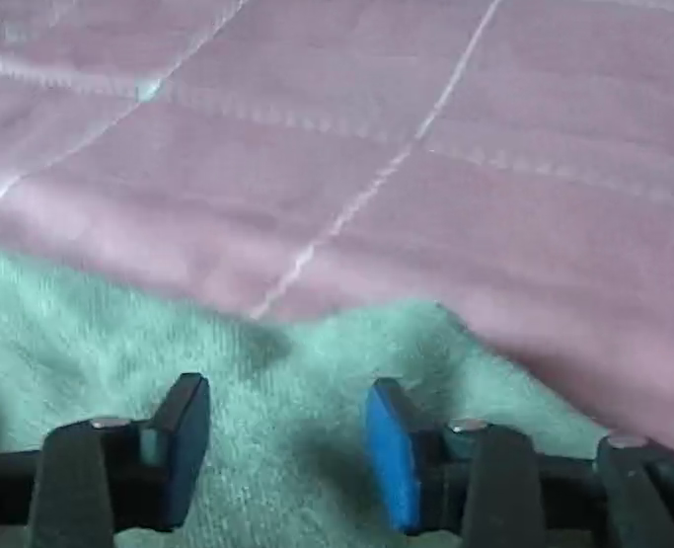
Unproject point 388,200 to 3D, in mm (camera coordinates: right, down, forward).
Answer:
(18, -25, 252)

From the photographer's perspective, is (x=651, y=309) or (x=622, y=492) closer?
(x=622, y=492)

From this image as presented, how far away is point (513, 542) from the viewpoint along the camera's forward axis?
7.0 cm

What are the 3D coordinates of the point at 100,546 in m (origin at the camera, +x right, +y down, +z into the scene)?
(-0.023, 0.027, 0.067)

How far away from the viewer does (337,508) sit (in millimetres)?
140

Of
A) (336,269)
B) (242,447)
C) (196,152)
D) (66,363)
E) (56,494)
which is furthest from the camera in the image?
(196,152)

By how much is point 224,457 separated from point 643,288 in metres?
0.131

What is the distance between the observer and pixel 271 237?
245 mm

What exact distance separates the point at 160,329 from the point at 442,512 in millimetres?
100

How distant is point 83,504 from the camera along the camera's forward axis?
7.4 cm

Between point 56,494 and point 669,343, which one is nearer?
point 56,494

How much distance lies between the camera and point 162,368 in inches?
6.66

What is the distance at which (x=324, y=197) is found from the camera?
0.848 ft

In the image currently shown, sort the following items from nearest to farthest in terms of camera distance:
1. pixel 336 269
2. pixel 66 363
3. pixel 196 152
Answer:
1. pixel 66 363
2. pixel 336 269
3. pixel 196 152

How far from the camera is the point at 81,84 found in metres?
0.359

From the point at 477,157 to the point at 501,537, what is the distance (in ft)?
0.677

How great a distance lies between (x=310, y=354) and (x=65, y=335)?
66mm

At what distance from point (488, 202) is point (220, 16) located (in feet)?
0.717

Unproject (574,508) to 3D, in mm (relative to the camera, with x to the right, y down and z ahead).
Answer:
(31, 30, 88)

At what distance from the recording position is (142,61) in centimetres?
36.3

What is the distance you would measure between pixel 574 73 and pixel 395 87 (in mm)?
78

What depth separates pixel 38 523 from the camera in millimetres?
69

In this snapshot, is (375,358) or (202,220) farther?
(202,220)
